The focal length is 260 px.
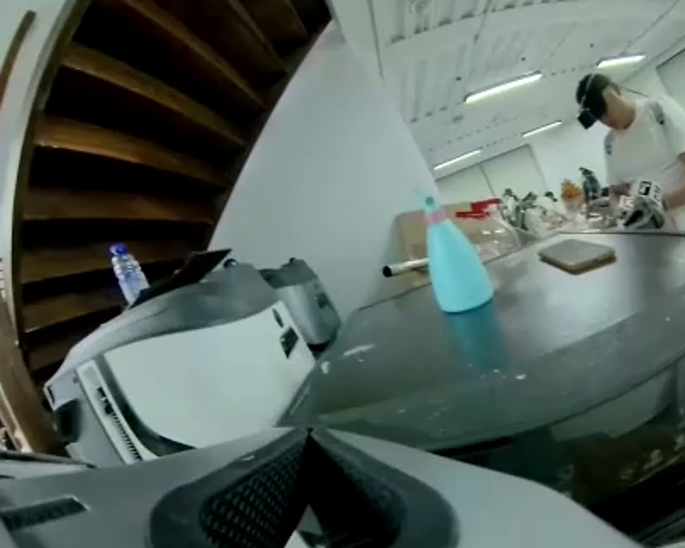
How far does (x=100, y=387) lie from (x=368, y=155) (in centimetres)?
171.1

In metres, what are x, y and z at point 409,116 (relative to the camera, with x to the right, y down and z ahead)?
(1.033, -2.385, 3.587)

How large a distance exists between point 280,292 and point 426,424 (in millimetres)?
1007

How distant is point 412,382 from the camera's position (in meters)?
0.228

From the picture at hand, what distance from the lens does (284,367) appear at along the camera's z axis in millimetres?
518

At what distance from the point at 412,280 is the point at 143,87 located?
134.6cm

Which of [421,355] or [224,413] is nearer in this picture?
[421,355]

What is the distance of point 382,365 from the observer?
29.2cm

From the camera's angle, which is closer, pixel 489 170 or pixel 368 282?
pixel 368 282

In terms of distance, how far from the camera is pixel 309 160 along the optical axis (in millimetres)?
1592

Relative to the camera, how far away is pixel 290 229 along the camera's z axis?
1648 millimetres

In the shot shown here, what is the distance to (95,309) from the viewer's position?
1.028 metres

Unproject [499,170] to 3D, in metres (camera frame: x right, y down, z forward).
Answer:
(3.835, -2.566, 5.693)

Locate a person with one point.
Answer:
[648, 143]

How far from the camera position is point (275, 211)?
1640mm

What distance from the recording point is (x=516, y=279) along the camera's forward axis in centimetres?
39.2

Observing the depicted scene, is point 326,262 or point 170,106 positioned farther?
point 326,262

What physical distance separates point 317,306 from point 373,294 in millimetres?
515
